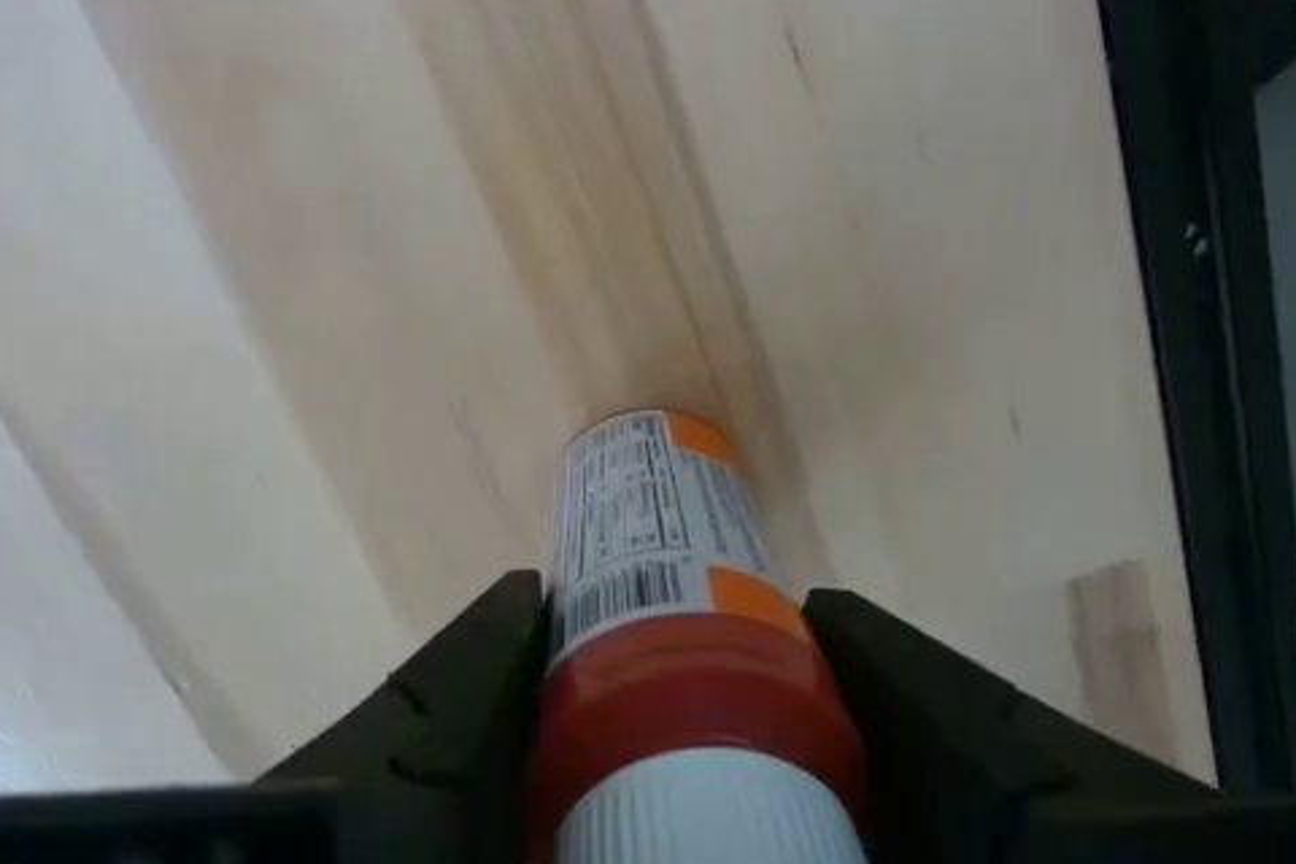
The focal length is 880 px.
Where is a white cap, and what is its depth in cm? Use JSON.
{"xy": [708, 846], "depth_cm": 6.4}
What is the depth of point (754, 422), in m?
0.151
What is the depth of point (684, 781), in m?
0.069
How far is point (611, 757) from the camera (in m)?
0.073
